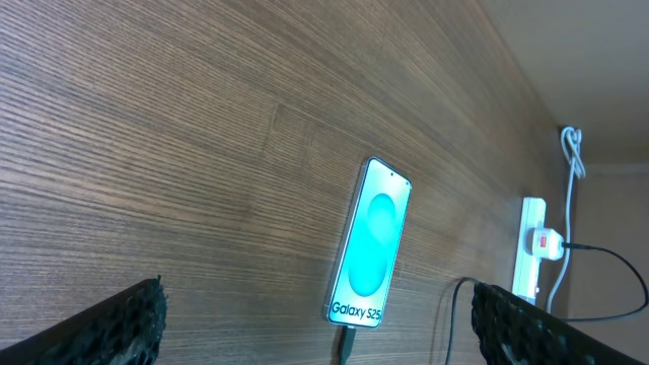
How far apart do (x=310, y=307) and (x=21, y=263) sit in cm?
18.0

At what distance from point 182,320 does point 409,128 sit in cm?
27.2

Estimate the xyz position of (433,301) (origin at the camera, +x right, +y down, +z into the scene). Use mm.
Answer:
(127, 139, 384)

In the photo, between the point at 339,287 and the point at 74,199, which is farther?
the point at 339,287

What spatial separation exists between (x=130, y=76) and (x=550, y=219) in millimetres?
807

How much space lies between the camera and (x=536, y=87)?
62.4 cm

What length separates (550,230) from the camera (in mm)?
541

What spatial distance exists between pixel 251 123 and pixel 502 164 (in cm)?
44.6

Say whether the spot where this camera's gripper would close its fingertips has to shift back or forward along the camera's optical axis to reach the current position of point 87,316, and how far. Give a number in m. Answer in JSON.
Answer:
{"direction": "back", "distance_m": 0.027}

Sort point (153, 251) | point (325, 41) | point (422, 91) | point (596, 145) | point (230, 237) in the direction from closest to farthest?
point (153, 251)
point (230, 237)
point (325, 41)
point (422, 91)
point (596, 145)

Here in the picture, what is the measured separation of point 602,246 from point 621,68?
0.499m

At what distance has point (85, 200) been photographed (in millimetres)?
162

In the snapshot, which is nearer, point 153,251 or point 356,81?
point 153,251

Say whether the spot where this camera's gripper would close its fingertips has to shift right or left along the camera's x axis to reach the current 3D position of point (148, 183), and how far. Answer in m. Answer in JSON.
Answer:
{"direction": "left", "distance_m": 0.097}

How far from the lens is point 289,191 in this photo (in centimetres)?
24.5

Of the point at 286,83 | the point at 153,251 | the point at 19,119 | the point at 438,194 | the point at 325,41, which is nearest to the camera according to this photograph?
the point at 19,119

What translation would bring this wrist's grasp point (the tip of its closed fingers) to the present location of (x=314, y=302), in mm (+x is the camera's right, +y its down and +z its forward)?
(-7, 62, 167)

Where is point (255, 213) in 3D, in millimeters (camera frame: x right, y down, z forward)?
(-48, 21, 226)

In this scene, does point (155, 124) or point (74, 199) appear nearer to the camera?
point (74, 199)

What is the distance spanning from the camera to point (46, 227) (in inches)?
6.00

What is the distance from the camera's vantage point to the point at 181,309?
193 mm

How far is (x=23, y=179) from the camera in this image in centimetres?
14.7

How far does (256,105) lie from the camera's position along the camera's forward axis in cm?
22.6

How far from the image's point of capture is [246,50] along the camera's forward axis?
0.221m

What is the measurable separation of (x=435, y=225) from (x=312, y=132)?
0.209m

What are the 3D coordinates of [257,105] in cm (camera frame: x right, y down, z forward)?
(-4.7, -5.3, 22.7)

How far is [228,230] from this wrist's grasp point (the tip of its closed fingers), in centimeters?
13.3
